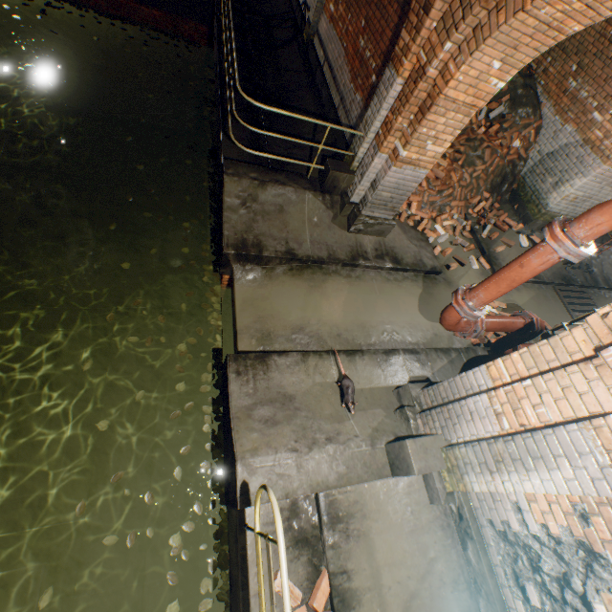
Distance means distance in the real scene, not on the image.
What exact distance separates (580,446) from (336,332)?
10.1 ft

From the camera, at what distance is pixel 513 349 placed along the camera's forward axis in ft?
17.0

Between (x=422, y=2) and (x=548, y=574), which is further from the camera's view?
(x=422, y=2)

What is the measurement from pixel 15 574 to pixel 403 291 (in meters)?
9.09

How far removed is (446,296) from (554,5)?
13.9 feet

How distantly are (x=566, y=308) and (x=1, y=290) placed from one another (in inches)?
562

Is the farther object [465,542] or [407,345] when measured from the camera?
[407,345]

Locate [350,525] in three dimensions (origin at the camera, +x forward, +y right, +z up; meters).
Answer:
(3.25, 0.47, -2.33)

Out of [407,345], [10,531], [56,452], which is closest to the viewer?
[407,345]

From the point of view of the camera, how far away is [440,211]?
299 inches

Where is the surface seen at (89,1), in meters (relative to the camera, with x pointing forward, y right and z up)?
(8.44, -5.97, 8.40)

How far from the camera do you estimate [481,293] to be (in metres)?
2.97

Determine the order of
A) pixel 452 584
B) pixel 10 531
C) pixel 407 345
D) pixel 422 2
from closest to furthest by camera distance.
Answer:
pixel 452 584 < pixel 422 2 < pixel 407 345 < pixel 10 531

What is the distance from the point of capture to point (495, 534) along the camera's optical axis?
296 centimetres

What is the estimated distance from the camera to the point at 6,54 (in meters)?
11.9

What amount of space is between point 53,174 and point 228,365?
36.0 ft

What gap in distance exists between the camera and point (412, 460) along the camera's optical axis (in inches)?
127

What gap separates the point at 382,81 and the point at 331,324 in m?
3.76

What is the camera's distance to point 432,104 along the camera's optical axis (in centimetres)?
399

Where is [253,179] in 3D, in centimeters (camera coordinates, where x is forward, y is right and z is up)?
(517, -88, 214)

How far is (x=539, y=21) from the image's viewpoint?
9.88 ft

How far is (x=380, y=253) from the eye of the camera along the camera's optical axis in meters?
5.87
